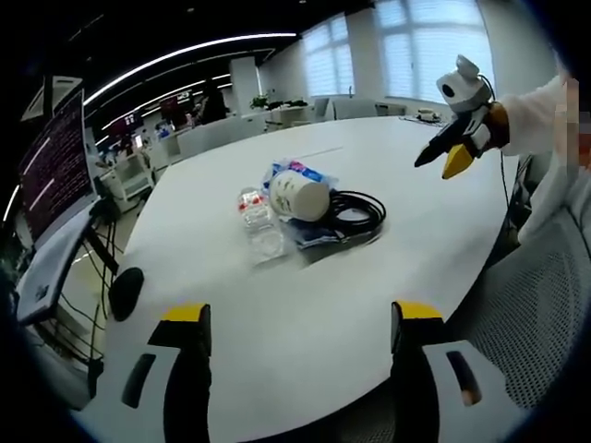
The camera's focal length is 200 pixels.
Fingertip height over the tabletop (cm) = 9
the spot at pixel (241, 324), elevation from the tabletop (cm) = 0
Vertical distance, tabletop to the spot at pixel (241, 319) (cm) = 0
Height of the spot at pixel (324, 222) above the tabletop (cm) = 3
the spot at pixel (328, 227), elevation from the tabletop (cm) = 3
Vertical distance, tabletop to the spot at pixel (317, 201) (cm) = 7
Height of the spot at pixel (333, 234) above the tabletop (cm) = 2
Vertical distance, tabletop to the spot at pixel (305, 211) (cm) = 6
